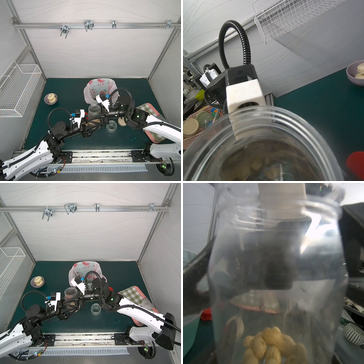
how far between the spot at [338, 85] and the spot at [203, 109]
I need it in centimetres. Format: JSON
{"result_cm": 79.7}
Of the spot at [338, 85] and the spot at [203, 109], which has the smaller depth? Format: JSON
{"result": "spot at [338, 85]"}
How far does the camera sit from the spot at [283, 60] in centimetres? Format: JSON
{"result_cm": 65.1}
